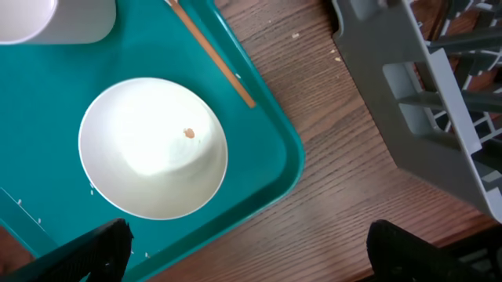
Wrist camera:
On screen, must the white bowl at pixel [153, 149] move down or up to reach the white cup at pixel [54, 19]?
up
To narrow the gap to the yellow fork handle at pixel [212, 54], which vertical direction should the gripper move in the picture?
up
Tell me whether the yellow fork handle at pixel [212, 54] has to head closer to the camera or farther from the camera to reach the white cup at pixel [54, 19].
closer
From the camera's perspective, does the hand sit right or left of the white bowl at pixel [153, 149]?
right
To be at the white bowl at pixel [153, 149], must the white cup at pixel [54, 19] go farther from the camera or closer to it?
farther
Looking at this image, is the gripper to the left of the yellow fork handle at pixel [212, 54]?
No
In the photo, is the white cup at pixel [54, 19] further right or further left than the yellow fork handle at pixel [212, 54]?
left
